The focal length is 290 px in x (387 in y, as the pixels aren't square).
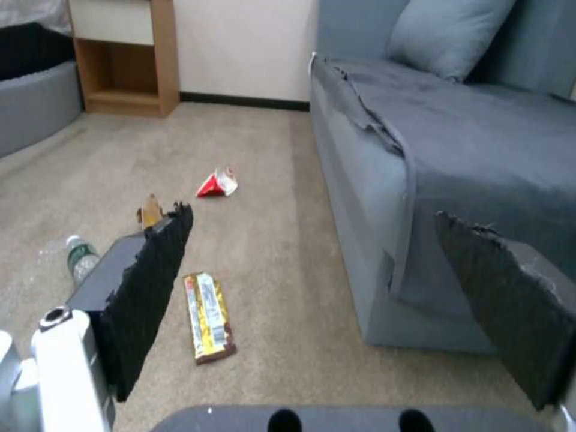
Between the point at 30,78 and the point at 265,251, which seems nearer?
the point at 265,251

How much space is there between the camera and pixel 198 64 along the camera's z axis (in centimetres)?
175.3

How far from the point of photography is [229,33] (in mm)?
1701

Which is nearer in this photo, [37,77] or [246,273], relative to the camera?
[246,273]

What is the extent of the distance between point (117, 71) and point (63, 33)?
12.38 inches

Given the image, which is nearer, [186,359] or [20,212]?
[186,359]

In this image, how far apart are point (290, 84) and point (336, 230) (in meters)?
1.153

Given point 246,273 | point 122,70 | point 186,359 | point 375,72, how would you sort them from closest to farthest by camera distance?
point 186,359, point 246,273, point 375,72, point 122,70

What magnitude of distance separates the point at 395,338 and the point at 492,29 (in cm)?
90.5

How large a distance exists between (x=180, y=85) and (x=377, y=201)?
166.0cm

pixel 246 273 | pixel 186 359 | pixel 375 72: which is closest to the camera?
pixel 186 359

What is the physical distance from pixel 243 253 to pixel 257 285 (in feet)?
0.341

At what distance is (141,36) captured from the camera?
139.4 centimetres

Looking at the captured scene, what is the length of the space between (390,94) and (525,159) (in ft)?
1.134

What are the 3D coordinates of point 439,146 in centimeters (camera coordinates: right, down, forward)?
(24.4, -8.7, 47.1)

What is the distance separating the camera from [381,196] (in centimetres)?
45.7

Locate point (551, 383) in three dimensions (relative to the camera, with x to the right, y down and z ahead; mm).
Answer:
(65, 31, 72)

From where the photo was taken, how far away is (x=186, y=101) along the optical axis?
1802 millimetres

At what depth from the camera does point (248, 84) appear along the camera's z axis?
1.800 metres

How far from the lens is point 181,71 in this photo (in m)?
1.764

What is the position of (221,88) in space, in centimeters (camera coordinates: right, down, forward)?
(-41.6, -60.1, 180.4)

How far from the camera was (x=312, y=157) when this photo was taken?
4.279 ft

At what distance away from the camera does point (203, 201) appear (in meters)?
0.948
